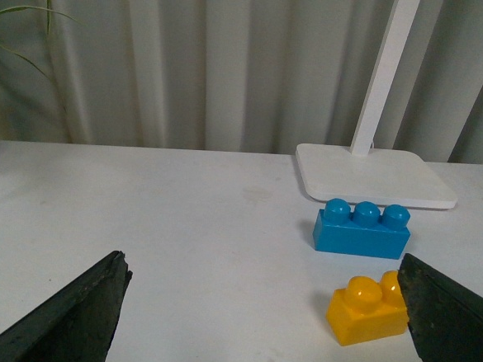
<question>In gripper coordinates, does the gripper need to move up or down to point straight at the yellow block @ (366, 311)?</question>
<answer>down</answer>
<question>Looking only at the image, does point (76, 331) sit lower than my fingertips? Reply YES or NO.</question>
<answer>YES</answer>
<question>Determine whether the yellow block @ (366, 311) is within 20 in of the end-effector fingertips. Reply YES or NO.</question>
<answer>YES</answer>
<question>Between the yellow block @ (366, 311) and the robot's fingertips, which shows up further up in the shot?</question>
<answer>the robot's fingertips</answer>
